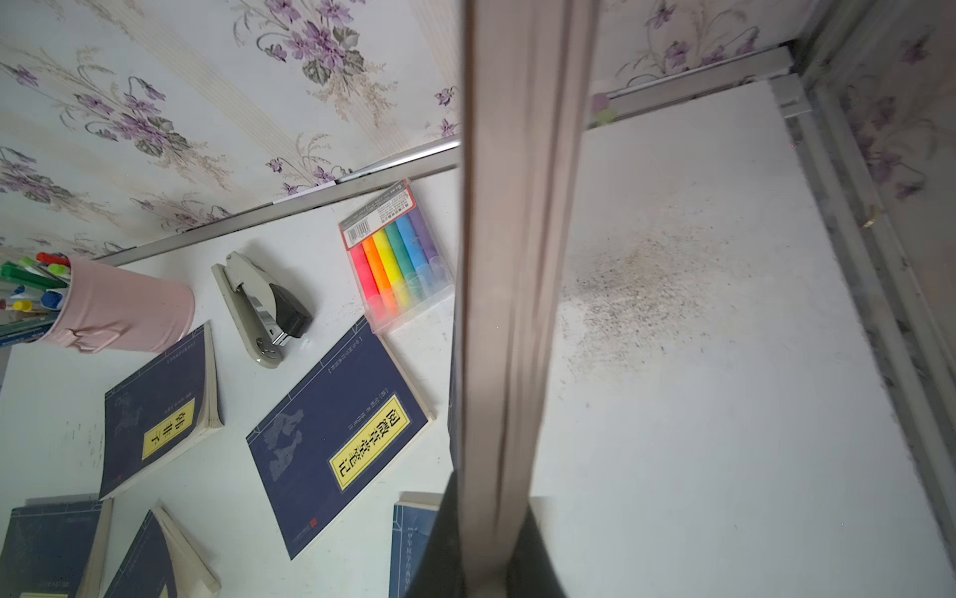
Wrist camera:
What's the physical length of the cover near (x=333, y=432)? 17.8 centimeters
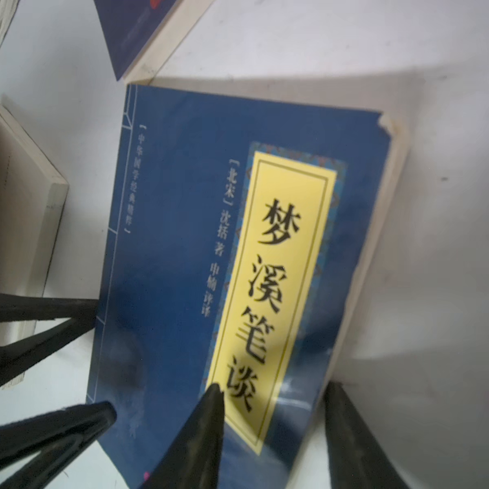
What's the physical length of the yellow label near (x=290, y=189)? 9.4 centimeters
